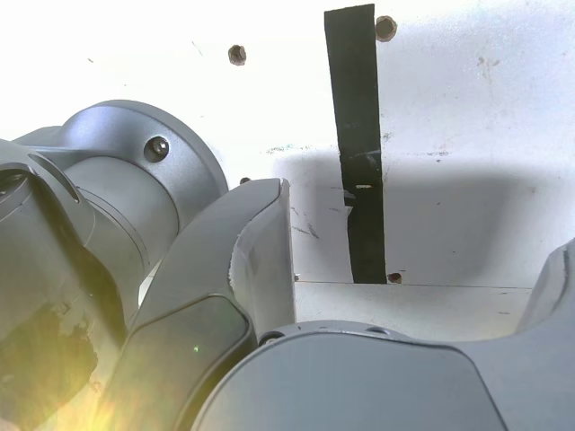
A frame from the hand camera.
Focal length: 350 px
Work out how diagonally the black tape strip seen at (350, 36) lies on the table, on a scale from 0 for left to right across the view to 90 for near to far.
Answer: 80°
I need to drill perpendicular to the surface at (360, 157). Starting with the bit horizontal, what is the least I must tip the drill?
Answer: 90°
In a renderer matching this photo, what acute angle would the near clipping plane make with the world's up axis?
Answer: 54°
